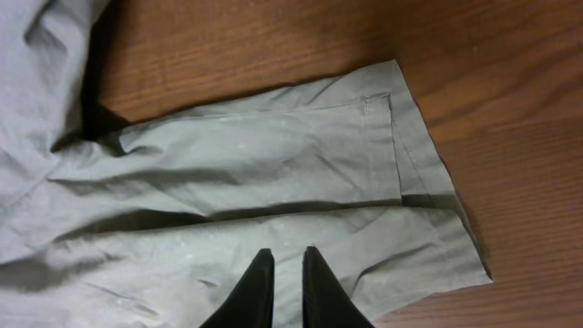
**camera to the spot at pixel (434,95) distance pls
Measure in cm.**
21.9 cm

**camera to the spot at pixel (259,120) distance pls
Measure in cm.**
24.2 cm

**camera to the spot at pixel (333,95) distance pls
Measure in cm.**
23.1 cm

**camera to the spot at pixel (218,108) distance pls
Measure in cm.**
24.7 cm

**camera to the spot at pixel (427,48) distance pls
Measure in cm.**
21.6 cm

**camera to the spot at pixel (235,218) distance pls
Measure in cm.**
25.5 cm

